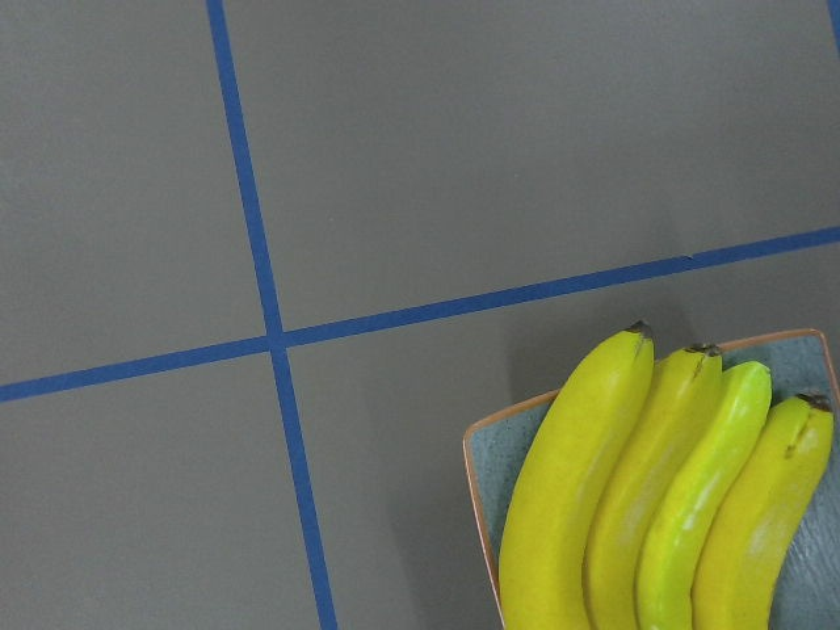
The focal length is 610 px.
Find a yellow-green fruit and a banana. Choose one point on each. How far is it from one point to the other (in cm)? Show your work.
Yellow-green fruit: pixel (684, 397), depth ≈ 30.4 cm
Banana: pixel (765, 504), depth ≈ 31.0 cm
Difference across the image ≈ 7.1 cm
Depth difference = 31.0 − 30.4 = 0.6 cm
Total distance = √(difference across the image² + depth difference²) = √(7.1² + 0.6²) = 7.1 cm
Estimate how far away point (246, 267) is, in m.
0.383
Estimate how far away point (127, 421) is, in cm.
37.7
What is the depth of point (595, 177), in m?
0.396
